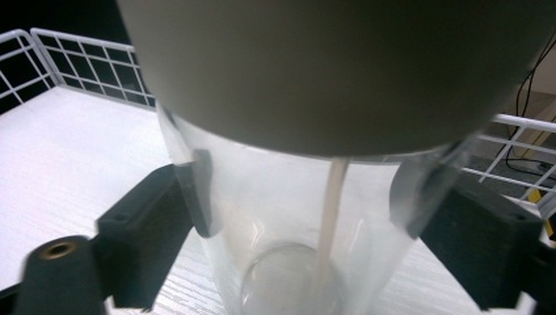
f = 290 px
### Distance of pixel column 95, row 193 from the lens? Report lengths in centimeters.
~16.9cm

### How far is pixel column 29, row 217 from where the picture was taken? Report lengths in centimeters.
~15.7cm

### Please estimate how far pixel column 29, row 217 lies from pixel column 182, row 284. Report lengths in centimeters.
~10.1cm

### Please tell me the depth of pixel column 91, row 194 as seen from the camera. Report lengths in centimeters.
~16.8cm

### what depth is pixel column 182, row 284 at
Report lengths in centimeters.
~13.0cm

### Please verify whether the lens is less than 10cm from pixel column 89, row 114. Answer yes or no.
No

